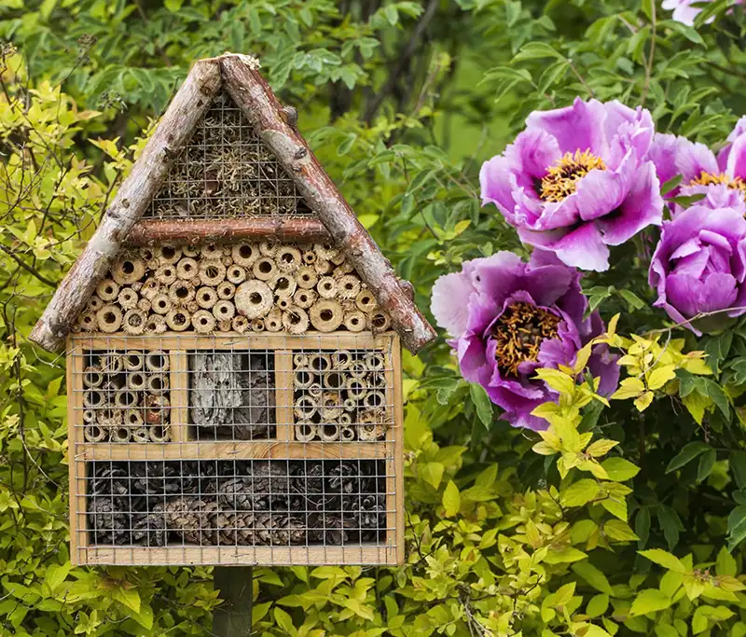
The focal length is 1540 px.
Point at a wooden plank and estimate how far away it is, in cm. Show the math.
Position in the image: (238, 340)
Edge pixels: (73, 340), (389, 340)
Span in pixels = 389 - 73 = 316 px
Real span ≈ 27.5 cm
Depth = focal length · real span / span in pixels = 1540 · 27.5 / 316 = 134.0 cm
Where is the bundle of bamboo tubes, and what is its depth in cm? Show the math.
Position in the image: (233, 292)
Edge pixels: (90, 297), (370, 292)
Span in pixels = √((370 - 90)² + (297 - 292)²) = 280 px
Real span ≈ 24.3 cm
Depth = focal length · real span / span in pixels = 1540 · 24.3 / 280 = 133.7 cm
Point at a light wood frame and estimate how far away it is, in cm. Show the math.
Position in the image: (235, 447)
Edge pixels: (70, 441), (400, 450)
Span in pixels = √((400 - 70)² + (450 - 441)²) = 330 px
Real span ≈ 28.9 cm
Depth = focal length · real span / span in pixels = 1540 · 28.9 / 330 = 134.9 cm
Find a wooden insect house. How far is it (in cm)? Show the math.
Position in the image: (232, 349)
Edge pixels: (217, 58), (243, 561)
Span in pixels = √((243 - 217)² + (561 - 58)²) = 504 px
Real span ≈ 44.0 cm
Depth = focal length · real span / span in pixels = 1540 · 44.0 / 504 = 134.4 cm
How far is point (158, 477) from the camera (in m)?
1.371
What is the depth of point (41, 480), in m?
1.514
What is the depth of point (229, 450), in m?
1.349
